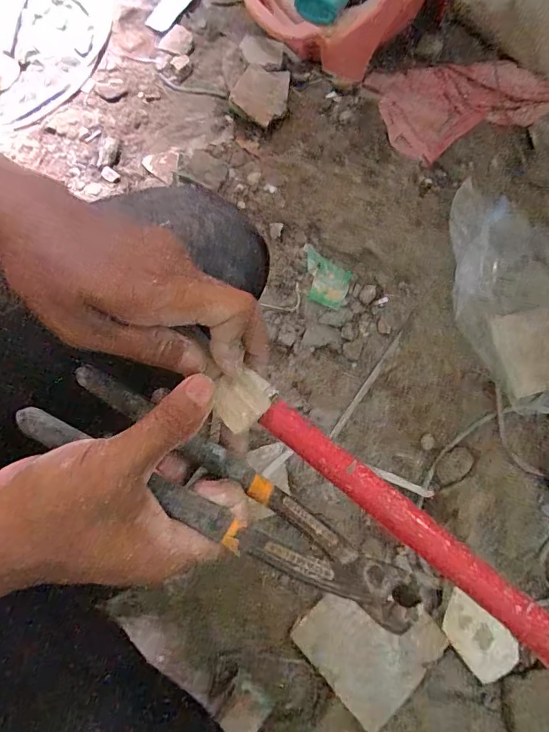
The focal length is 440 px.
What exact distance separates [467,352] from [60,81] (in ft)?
2.779

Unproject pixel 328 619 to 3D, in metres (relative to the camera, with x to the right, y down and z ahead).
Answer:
(0.069, 0.316, 0.572)

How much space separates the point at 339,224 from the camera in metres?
0.658

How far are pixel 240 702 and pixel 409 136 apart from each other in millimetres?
830

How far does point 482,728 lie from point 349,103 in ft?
2.935

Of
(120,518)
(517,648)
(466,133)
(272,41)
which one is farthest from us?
(272,41)

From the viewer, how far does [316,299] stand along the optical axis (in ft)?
2.086

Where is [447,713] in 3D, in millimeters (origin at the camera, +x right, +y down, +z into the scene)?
(201, 400, 531)

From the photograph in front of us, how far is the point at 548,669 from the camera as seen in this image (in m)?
0.525

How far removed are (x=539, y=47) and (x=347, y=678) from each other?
0.959 meters

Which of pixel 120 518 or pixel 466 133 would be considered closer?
pixel 120 518

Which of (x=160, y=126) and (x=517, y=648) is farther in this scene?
(x=160, y=126)

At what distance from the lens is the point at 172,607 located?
1.840ft

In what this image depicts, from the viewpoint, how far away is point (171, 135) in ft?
2.380

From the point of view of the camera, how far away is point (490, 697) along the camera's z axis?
1.733ft

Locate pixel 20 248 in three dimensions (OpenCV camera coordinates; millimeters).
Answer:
(-117, -55, 200)

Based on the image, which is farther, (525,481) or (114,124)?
(114,124)

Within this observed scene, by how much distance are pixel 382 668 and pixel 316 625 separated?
0.292 ft

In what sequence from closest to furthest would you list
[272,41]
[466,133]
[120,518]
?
[120,518] < [466,133] < [272,41]

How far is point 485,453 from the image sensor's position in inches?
22.97

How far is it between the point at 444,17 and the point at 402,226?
1.302 ft

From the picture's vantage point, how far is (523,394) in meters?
0.590

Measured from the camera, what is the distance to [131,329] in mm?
209
